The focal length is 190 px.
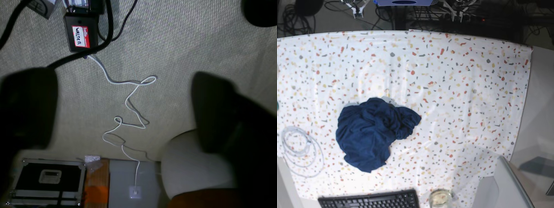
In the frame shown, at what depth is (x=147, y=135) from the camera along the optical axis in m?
1.25

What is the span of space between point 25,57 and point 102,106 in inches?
17.34

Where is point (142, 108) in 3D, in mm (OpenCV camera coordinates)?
(21, 25, 1032)

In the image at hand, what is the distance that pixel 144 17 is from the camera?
653 millimetres

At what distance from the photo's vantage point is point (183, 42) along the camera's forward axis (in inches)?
29.02

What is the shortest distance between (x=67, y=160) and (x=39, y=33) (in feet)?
3.68

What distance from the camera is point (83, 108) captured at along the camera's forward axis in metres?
1.02

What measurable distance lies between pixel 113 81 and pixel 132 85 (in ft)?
0.30

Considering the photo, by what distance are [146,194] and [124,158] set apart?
359mm

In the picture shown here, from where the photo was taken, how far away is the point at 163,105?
1.02m

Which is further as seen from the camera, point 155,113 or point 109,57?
point 155,113

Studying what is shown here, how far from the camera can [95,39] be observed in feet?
2.07

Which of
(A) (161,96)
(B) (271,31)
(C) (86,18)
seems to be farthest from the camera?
(A) (161,96)

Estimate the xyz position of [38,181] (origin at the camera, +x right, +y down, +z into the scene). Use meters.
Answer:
(-0.812, 0.631, 1.467)

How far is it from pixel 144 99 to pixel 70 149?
75.7cm

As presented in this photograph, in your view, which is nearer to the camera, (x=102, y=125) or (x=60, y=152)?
(x=102, y=125)

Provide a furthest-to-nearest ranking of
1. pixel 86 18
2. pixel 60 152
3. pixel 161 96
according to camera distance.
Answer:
pixel 60 152
pixel 161 96
pixel 86 18

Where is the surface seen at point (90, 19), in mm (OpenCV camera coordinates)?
(-154, -266, 575)

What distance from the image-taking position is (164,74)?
85.7 centimetres

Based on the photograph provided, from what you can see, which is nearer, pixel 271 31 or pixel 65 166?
pixel 271 31

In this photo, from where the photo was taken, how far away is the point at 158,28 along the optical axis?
68.7 cm

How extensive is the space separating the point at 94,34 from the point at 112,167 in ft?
4.25

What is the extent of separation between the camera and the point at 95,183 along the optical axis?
155.8 cm
